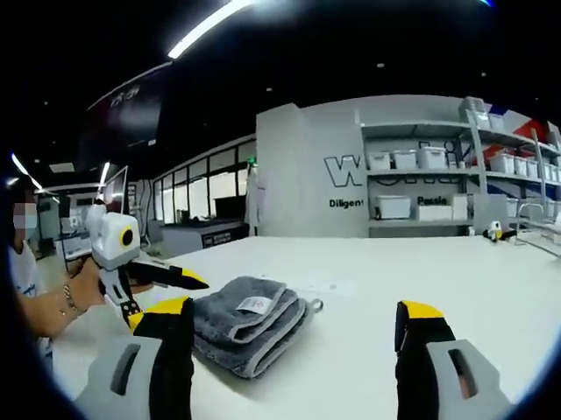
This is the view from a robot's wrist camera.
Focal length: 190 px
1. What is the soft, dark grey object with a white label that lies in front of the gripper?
It is a folded towel.
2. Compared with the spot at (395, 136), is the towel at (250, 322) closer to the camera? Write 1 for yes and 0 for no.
1
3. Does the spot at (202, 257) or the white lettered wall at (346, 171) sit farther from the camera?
white lettered wall at (346, 171)
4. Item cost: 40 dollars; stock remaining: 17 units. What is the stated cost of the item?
The stated cost of the item is 40 dollars.
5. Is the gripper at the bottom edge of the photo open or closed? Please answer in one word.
Open
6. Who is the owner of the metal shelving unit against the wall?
The photo does not show who owns the shelving unit, so I cannot tell.
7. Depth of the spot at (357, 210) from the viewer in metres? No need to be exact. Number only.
2.5
